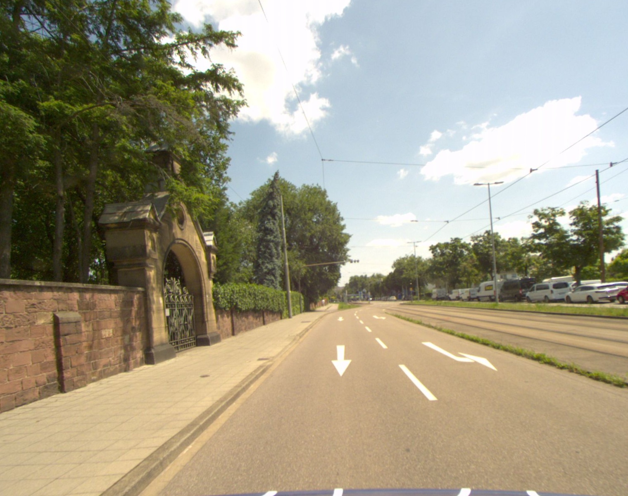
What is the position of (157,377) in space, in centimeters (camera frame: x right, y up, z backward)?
(-349, -290, -834)

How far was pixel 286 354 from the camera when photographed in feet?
36.8

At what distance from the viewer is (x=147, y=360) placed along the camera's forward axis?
9.25 metres

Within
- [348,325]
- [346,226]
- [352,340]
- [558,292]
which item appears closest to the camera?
[352,340]

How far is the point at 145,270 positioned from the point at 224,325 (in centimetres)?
664

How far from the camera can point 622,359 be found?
7.40 meters

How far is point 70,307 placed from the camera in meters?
7.20

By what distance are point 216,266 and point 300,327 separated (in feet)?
25.9

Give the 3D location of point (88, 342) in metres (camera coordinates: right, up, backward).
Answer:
(-4.39, -1.88, -7.48)

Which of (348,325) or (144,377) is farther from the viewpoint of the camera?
(348,325)

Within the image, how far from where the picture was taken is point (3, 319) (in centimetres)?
580

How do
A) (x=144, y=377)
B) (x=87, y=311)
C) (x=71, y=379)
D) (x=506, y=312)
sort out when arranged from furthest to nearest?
(x=506, y=312) → (x=144, y=377) → (x=87, y=311) → (x=71, y=379)

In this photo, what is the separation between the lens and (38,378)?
6.21 m

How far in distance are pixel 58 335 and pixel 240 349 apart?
6685 millimetres

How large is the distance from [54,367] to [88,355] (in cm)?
96

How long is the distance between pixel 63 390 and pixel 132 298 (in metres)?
3.03

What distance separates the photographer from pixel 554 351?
889 cm

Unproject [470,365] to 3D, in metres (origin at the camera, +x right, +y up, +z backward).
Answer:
(3.58, -2.66, -8.07)

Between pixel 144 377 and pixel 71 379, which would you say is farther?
pixel 144 377

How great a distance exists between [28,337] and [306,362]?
5795 millimetres

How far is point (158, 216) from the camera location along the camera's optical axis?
1092 cm

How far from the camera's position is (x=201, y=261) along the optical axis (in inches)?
545
